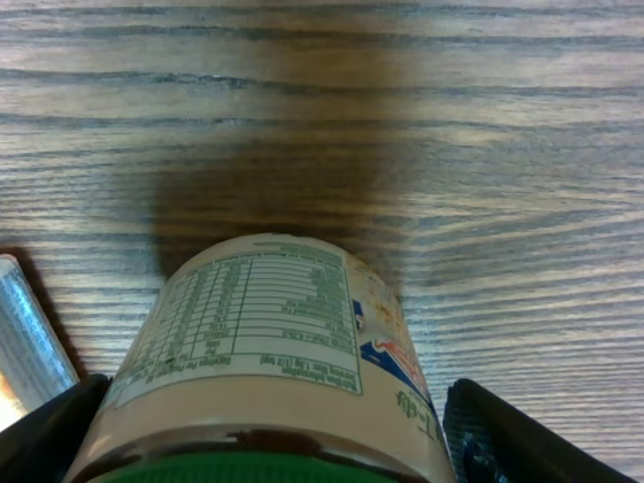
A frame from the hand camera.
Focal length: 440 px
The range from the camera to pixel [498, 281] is 11.6 cm.
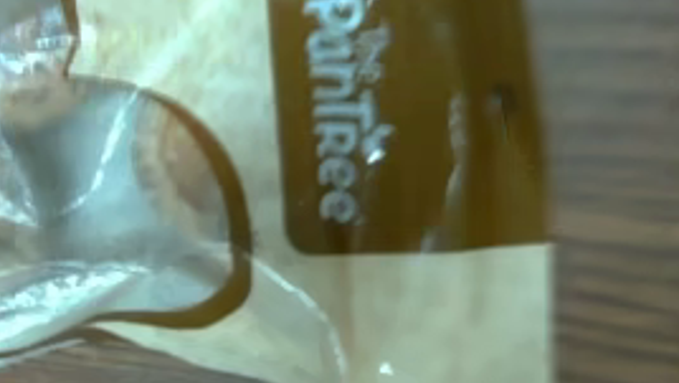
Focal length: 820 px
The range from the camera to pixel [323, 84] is 19.2 cm.
